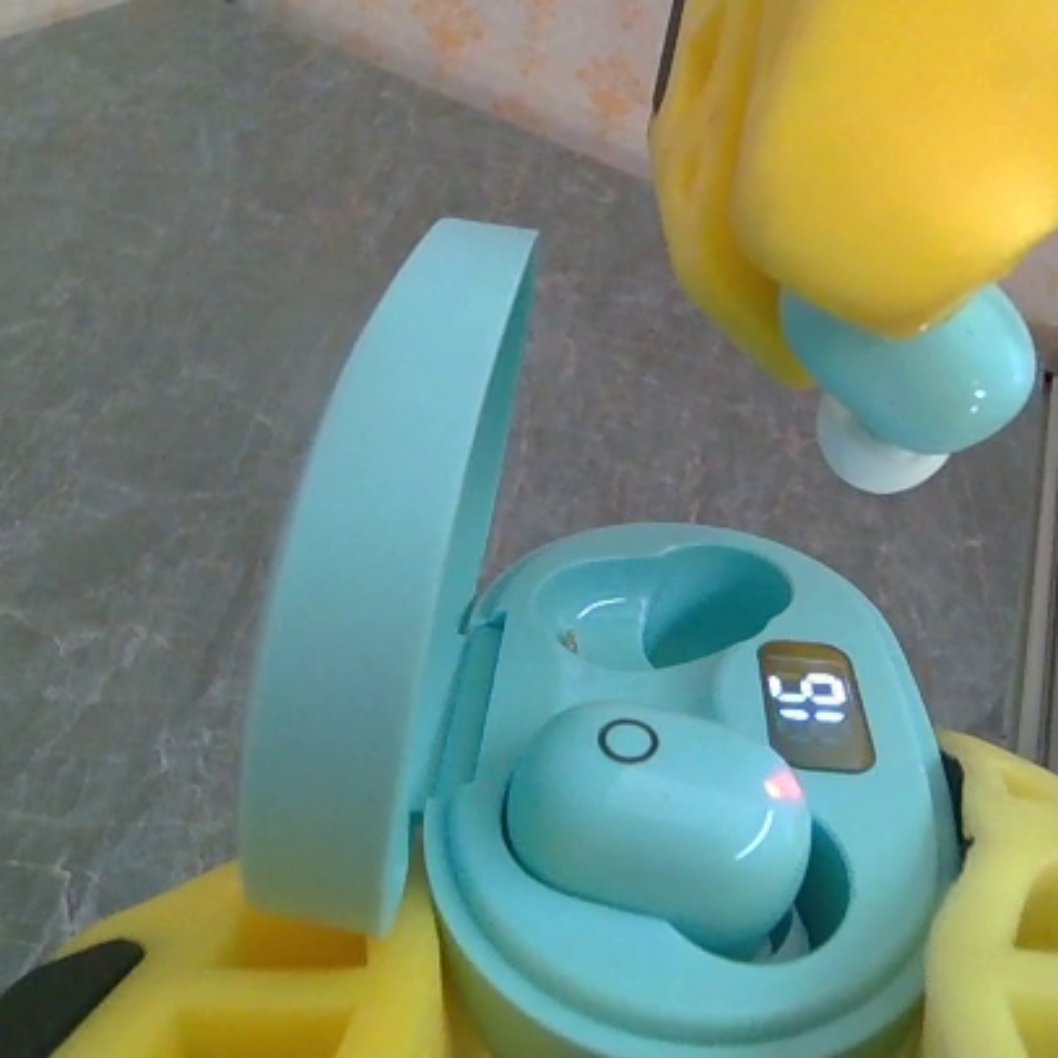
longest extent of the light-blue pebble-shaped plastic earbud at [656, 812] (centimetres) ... 2.0
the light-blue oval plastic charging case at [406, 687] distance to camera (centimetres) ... 5.7
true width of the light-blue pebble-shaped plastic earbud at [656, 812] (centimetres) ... 1.3
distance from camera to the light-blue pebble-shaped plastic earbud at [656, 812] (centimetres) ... 6.5
